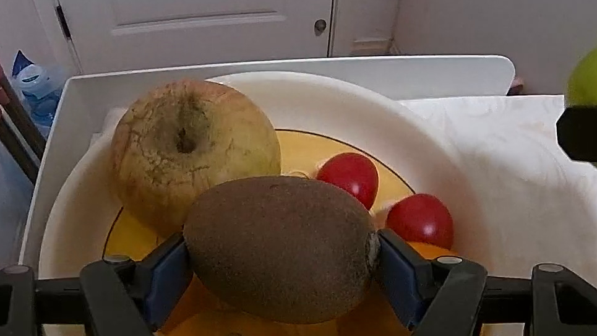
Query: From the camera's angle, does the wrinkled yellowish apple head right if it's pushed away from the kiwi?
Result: no
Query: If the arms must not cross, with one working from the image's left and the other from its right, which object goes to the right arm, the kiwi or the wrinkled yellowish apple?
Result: the kiwi
